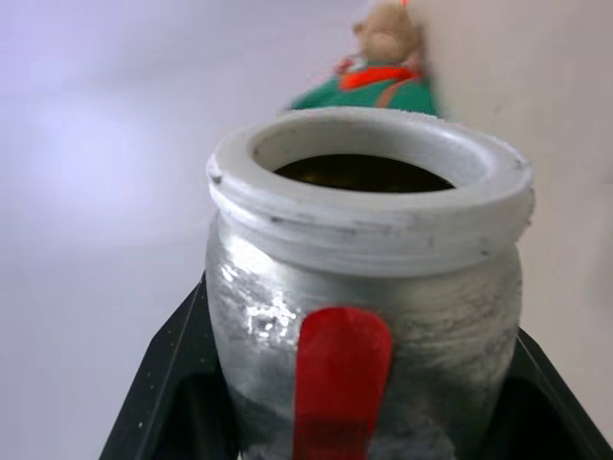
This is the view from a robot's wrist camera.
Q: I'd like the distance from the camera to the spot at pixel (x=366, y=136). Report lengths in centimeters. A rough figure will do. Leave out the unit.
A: 7
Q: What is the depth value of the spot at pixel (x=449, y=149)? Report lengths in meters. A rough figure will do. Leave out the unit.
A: 0.06
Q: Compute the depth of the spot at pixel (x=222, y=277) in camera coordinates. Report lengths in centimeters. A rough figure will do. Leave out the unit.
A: 6
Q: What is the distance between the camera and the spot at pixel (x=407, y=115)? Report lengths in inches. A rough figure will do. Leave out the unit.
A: 3
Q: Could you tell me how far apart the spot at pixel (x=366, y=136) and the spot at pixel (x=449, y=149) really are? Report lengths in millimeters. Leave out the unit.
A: 14
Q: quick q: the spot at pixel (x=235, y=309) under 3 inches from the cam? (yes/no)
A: Yes
